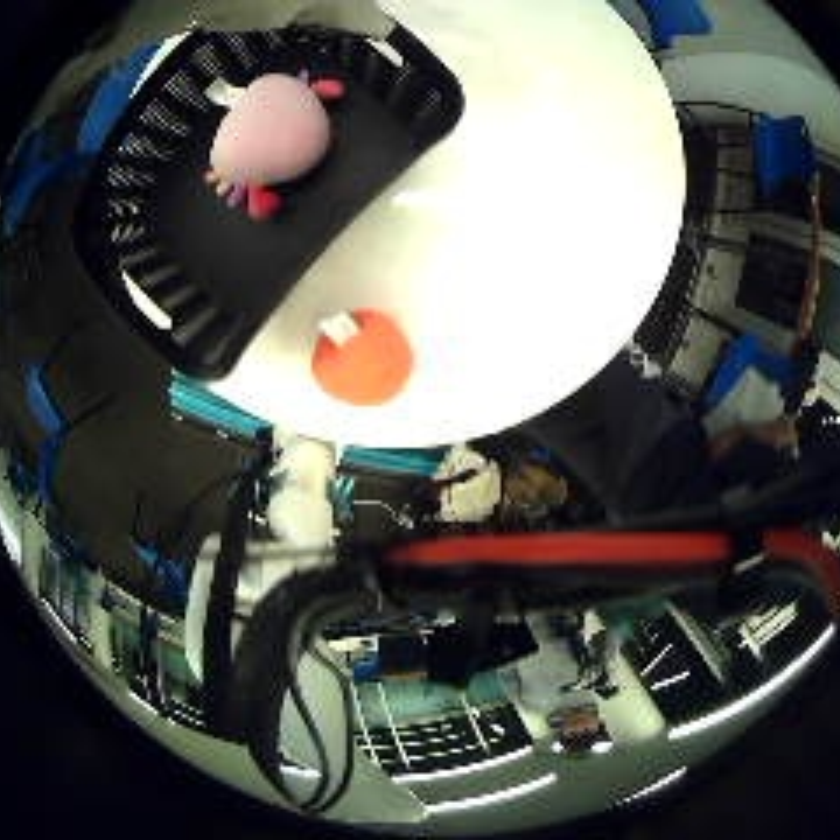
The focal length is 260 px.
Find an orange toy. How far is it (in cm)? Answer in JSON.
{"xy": [362, 358], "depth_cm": 26.6}
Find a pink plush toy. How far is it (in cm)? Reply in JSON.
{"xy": [274, 148], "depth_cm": 16.1}
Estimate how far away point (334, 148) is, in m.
0.236
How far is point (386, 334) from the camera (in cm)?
27.9
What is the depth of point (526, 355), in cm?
44.1
